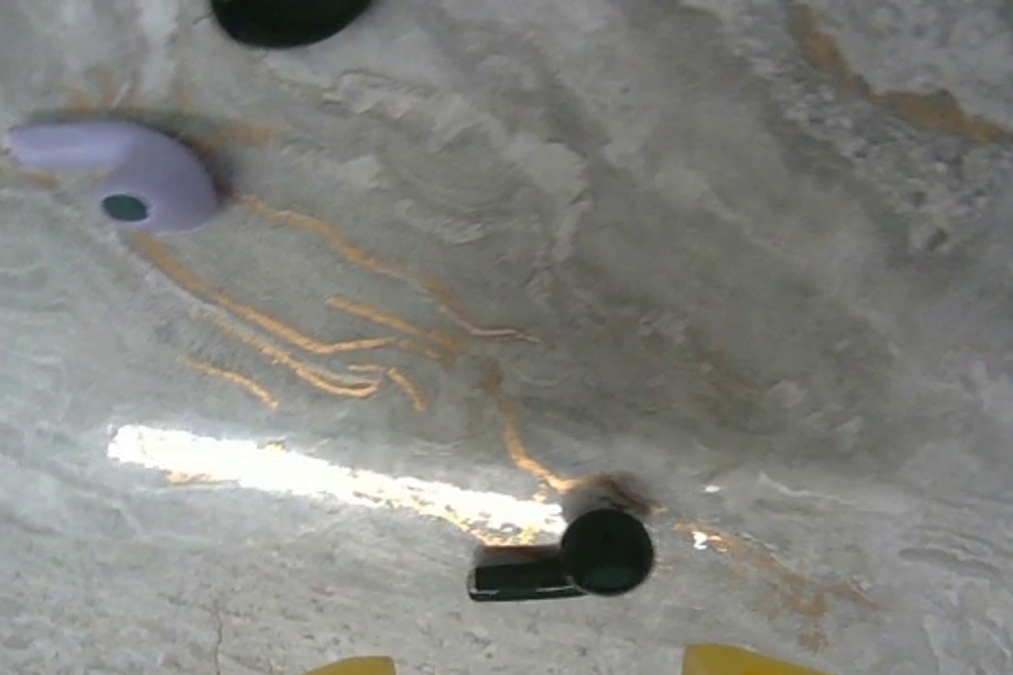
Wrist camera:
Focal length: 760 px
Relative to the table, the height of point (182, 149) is 0 mm.
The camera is 115 mm above the table.
